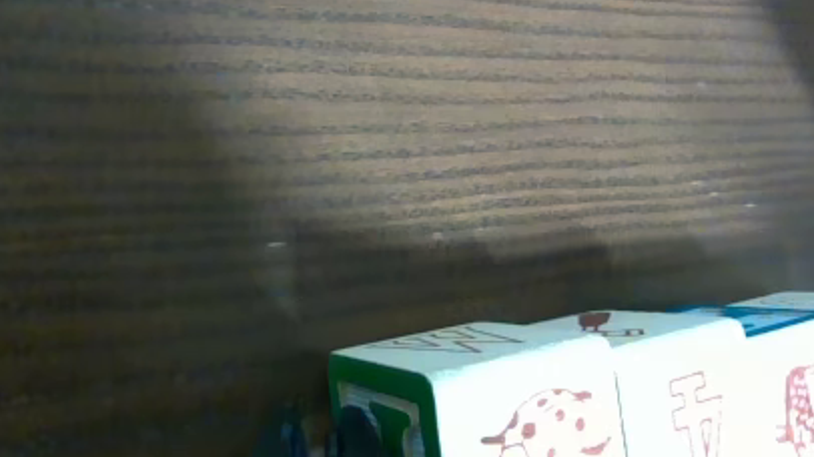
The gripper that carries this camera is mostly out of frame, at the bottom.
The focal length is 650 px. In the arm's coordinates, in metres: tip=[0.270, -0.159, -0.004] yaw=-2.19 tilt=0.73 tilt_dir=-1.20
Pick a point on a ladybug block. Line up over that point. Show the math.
Ladybug block: pixel (538, 451)
Where the gripper would land: (298, 434)
Error right in the picture ≈ 0.020 m
Error up in the picture ≈ 0.002 m
Picture right, in the arm's axes = (cos(yaw), sin(yaw)) = (cos(-2.19), sin(-2.19)) = (-0.580, -0.814)
Picture up, in the arm's axes = (-sin(yaw), cos(yaw)) = (0.814, -0.580)
Move = error right × picture right + error up × picture up = 0.020 × (-0.580, -0.814) + 0.002 × (0.814, -0.580) = (-0.010, -0.017) m
Target = tip + move = (0.270, -0.159) + (-0.010, -0.017) = (0.260, -0.176) m
Length of the move = √((-0.010)² + (-0.017)²) = 0.01972 m
Lined up before the move (within 0.02 m)? 0.01972 < 0.02, so yes
